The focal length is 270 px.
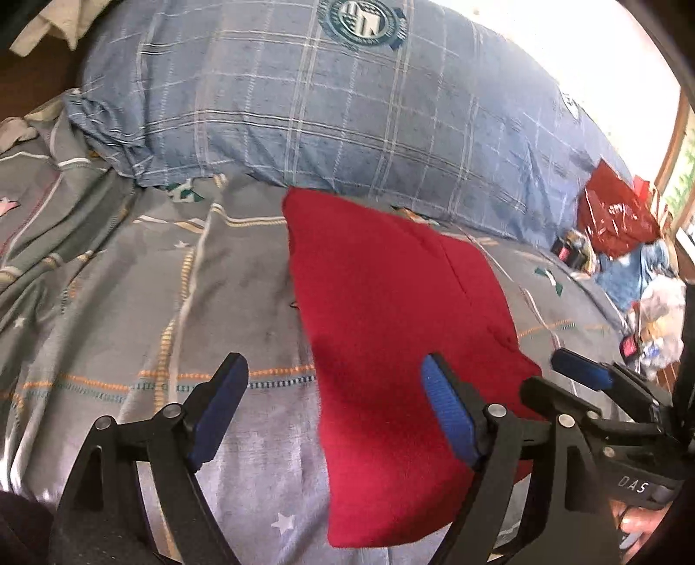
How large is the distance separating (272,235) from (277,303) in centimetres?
10.1

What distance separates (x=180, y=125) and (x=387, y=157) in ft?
1.206

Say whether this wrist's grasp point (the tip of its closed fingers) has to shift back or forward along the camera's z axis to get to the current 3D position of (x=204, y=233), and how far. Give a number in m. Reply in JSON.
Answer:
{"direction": "forward", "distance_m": 0.154}

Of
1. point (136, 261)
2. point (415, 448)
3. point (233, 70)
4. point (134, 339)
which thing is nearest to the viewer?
point (415, 448)

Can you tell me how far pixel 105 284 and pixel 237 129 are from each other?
312 mm

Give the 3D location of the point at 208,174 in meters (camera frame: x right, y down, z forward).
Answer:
(-0.223, -0.191, 0.399)

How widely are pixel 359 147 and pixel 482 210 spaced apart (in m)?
0.247

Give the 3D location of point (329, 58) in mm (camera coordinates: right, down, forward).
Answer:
(-14, -373, 325)

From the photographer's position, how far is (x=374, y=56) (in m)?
0.322

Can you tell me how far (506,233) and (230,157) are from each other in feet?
1.704

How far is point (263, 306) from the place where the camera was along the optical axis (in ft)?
0.747

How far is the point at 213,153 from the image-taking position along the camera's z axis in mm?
381

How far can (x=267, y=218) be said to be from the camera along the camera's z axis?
320mm

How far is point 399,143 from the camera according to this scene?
0.385 m

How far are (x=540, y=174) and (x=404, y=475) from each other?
54.8cm

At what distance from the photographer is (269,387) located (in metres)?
0.173

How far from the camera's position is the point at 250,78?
1.095ft

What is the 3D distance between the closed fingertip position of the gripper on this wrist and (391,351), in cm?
2.9

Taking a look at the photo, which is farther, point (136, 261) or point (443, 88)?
point (443, 88)

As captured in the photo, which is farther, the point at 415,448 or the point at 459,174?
the point at 459,174

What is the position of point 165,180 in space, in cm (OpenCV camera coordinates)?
(-29.8, -18.2, 37.2)

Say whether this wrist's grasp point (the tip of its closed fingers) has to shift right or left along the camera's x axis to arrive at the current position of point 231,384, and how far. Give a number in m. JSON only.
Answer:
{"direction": "left", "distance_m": 0.040}

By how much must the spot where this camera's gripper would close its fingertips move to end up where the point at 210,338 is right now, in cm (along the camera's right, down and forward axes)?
(-9.9, 0.7, 6.1)

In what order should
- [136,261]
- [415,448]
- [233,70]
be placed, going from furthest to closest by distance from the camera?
1. [233,70]
2. [136,261]
3. [415,448]

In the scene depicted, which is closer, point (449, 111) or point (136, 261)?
point (136, 261)

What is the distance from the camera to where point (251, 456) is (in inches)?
5.43

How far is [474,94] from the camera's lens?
1.108 feet
